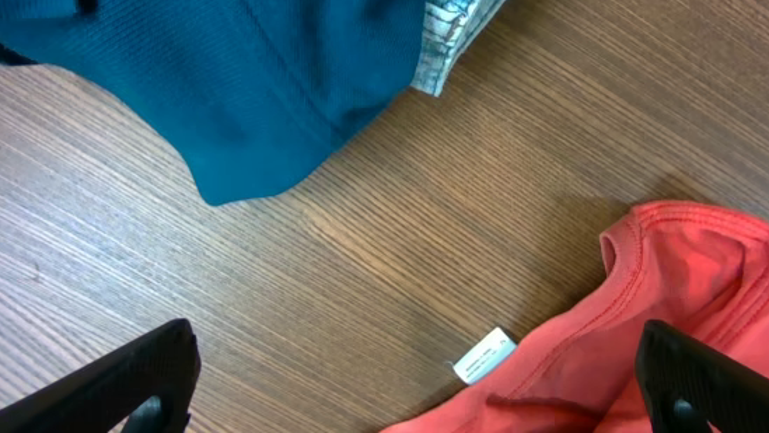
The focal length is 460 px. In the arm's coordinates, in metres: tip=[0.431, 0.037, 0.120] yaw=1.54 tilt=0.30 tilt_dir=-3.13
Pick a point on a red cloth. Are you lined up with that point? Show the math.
Red cloth: pixel (702, 264)
Spot straight below the gripper: (422, 210)
Offset right in the picture ≈ 0.135 m
Offset up in the picture ≈ -0.023 m
Picture right, in the arm's axes = (cos(yaw), sin(yaw)) = (cos(1.54), sin(1.54)) = (0.031, 1.000)
Picture up, in the arm's axes = (-sin(yaw), cos(yaw)) = (-1.000, 0.031)
Move = offset right × picture right + offset up × picture up = 0.135 × (0.031, 1.000) + (-0.023) × (-1.000, 0.031) = (0.027, 0.134) m
New position = tip + move = (0.431, 0.037) + (0.027, 0.134) = (0.458, 0.171) m
Distance to move = √(0.027² + 0.134²) = 0.137 m
Lined up (within 0.02 m)? 0.137 ≥ 0.02, so no
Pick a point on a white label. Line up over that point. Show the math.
White label: pixel (496, 346)
Spot straight below the gripper: (422, 210)
Offset right in the picture ≈ 0.039 m
Offset up in the picture ≈ -0.072 m
Picture right, in the arm's axes = (cos(yaw), sin(yaw)) = (cos(1.54), sin(1.54)) = (0.031, 1.000)
Picture up, in the arm's axes = (-sin(yaw), cos(yaw)) = (-1.000, 0.031)
Move = offset right × picture right + offset up × picture up = 0.039 × (0.031, 1.000) + (-0.072) × (-1.000, 0.031) = (0.073, 0.037) m
New position = tip + move = (0.431, 0.037) + (0.073, 0.037) = (0.504, 0.074) m
Distance to move = √(0.073² + 0.037²) = 0.082 m
Already lined up (within 0.02 m)? 0.082 ≥ 0.02, so no
